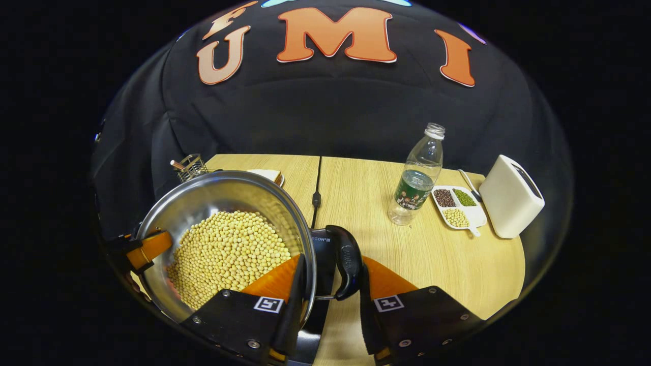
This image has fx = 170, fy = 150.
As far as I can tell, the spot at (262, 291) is 7.8 cm from the camera.
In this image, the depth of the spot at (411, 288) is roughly 7.3 cm.
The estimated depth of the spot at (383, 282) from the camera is 8.4 cm.
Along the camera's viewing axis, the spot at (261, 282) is 8.7 cm out.
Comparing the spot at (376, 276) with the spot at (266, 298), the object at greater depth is the spot at (376, 276).
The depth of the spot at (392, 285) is 7.9 cm.
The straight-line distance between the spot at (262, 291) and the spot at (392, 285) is 7.6 cm.
